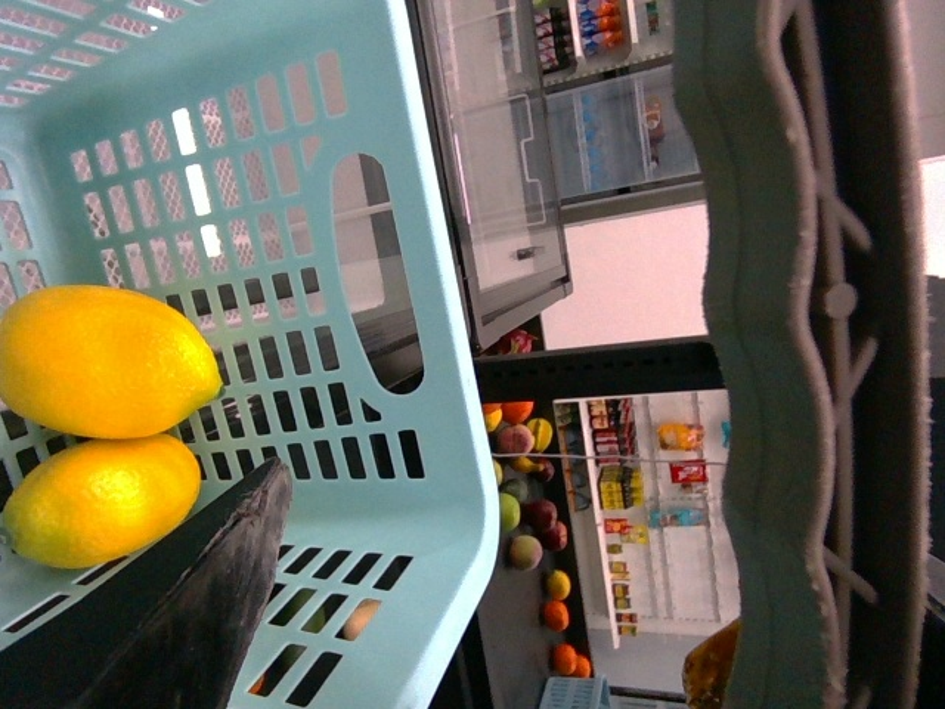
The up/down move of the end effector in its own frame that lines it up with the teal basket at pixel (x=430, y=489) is 13cm down.
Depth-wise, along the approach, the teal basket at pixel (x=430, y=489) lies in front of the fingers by 14cm.
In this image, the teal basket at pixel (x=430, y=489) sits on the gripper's left.
